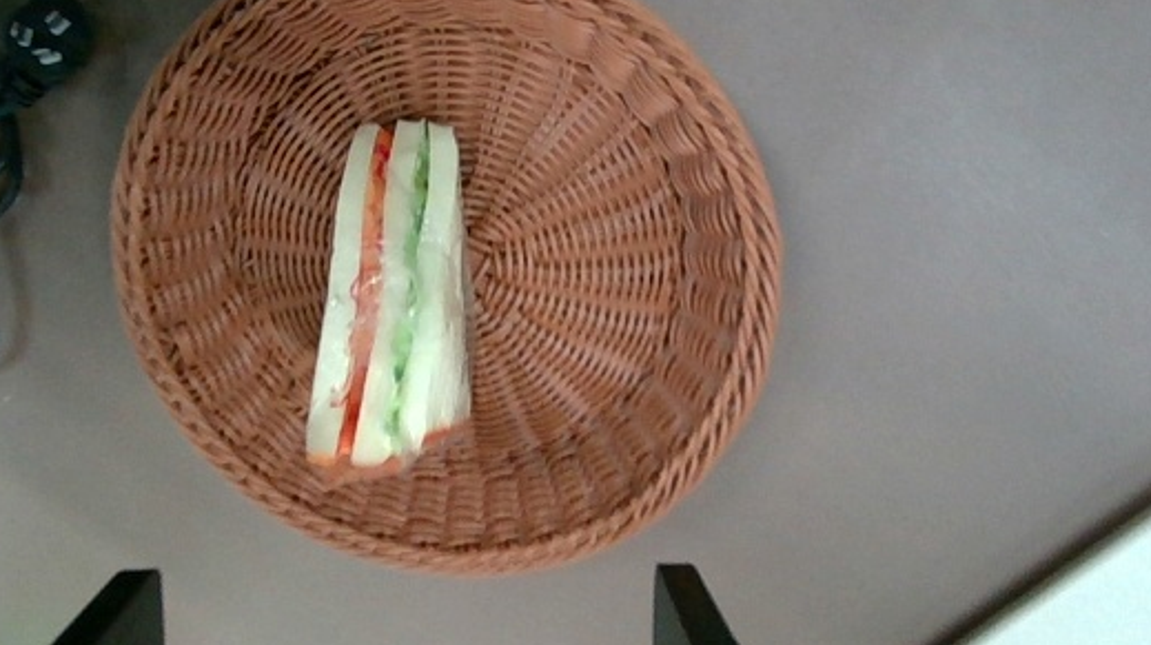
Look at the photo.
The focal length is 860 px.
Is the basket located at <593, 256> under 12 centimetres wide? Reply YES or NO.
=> NO.
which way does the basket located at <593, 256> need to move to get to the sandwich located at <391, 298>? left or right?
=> Left.
